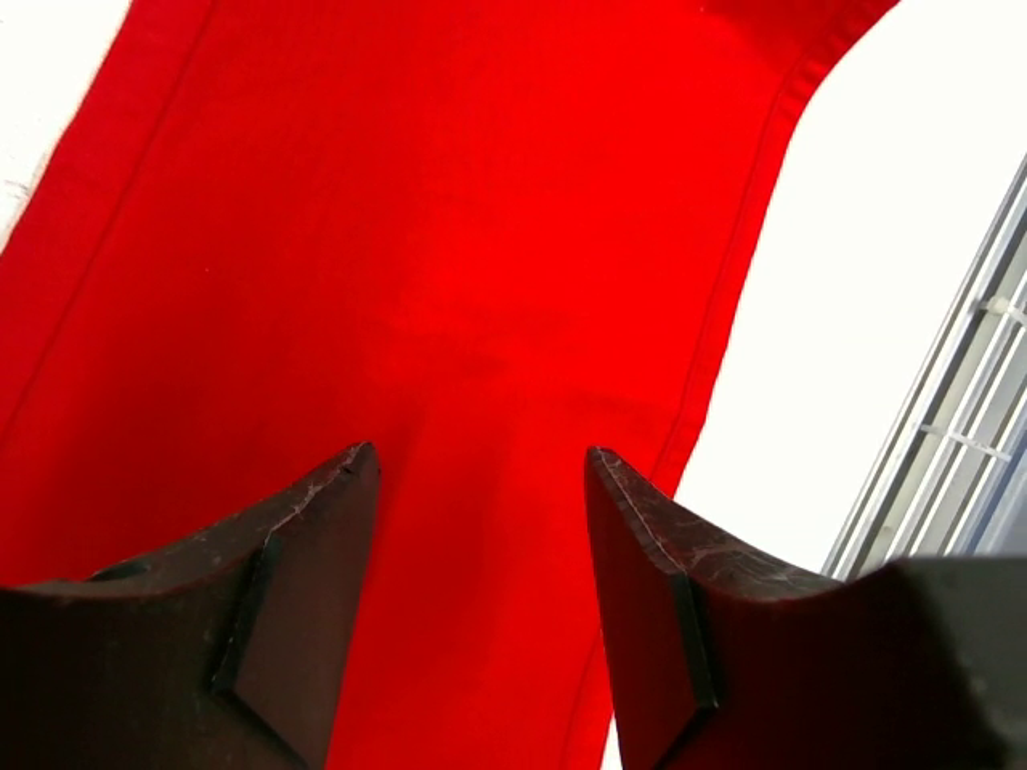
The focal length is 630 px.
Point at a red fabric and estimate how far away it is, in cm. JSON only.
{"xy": [443, 231], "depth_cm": 19.5}
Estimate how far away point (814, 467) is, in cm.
29.3
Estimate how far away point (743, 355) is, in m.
0.259
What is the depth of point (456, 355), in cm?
20.5
